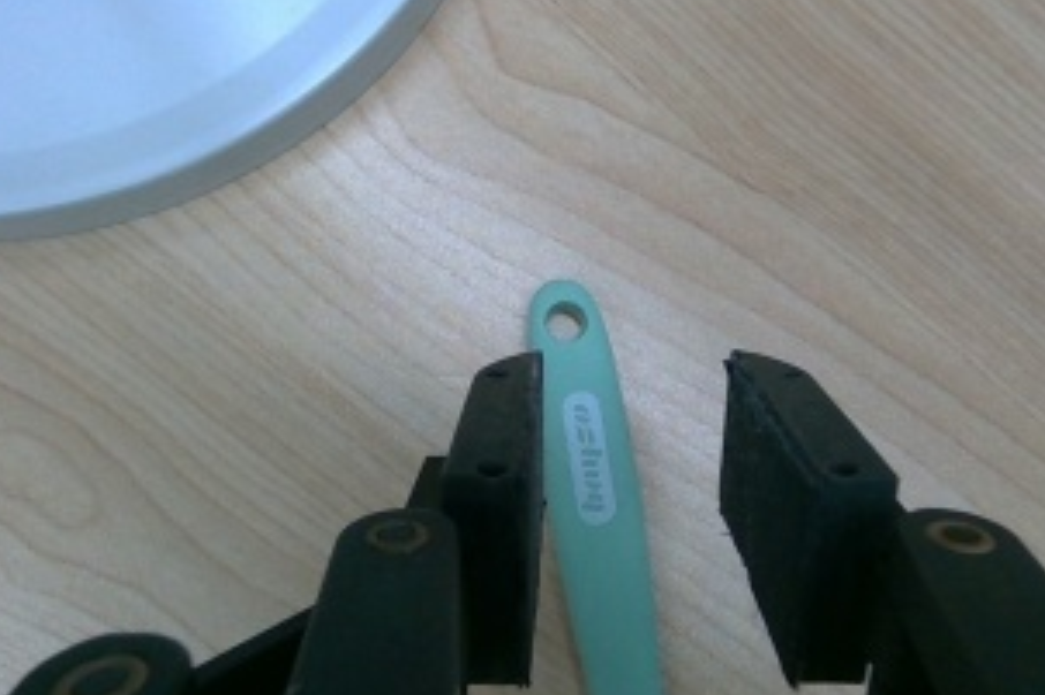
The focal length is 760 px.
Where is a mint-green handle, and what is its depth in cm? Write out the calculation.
Location: (593, 485)
Edge pixels: (554, 537), (640, 527)
Apparent size = sqrt((640 - 554)**2 + (537 - 527)**2) = 87 px
True size ~ 1.7 cm
Distance = focal length * true size / apparent size = 760 * 1.7 / 87 = 14.9 cm
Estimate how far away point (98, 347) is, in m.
0.143
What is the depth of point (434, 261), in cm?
15.1
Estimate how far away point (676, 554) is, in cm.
14.8
